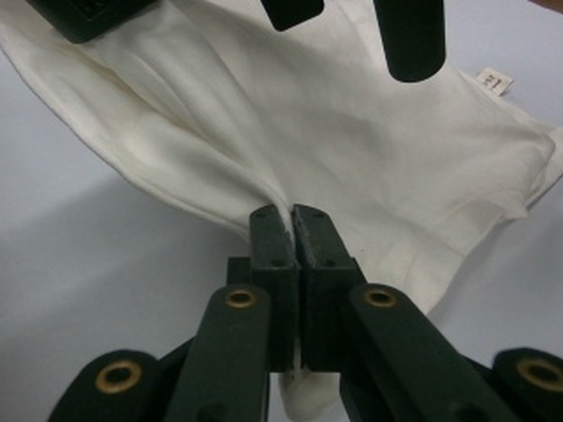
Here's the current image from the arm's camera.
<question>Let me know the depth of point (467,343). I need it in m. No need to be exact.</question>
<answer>about 0.18 m</answer>
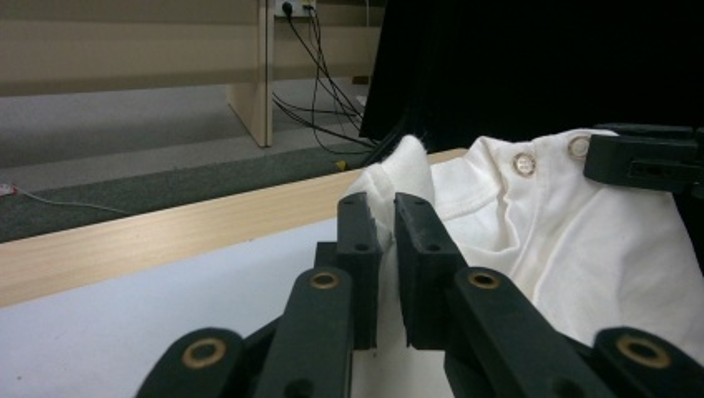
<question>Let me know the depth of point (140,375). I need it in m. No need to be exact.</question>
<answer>about 0.23 m</answer>
